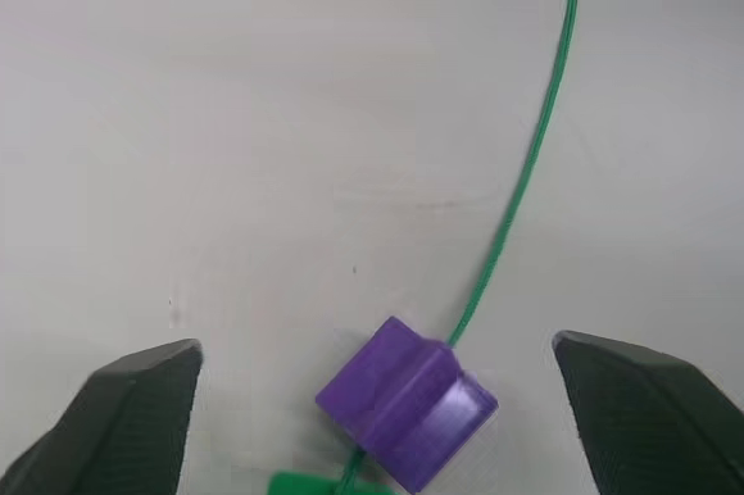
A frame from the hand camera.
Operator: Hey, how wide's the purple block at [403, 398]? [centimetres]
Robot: 3.0 cm.
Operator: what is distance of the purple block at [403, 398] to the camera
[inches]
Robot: 4.1 in.
